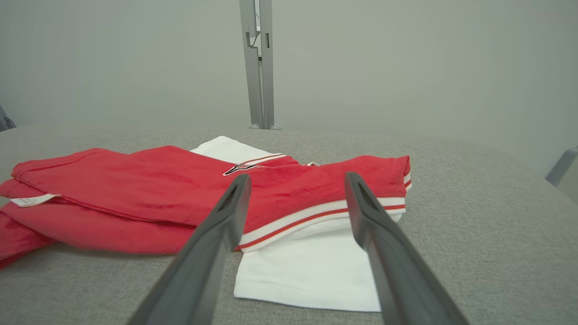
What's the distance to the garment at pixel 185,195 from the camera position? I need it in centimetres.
23.7 cm.
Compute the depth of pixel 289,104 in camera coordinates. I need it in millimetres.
698 mm.
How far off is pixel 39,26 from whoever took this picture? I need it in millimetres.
639 mm.
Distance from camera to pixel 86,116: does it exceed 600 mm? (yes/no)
Yes.
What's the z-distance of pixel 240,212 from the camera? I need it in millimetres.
92 mm.
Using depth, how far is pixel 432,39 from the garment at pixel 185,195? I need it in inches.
25.8 in.
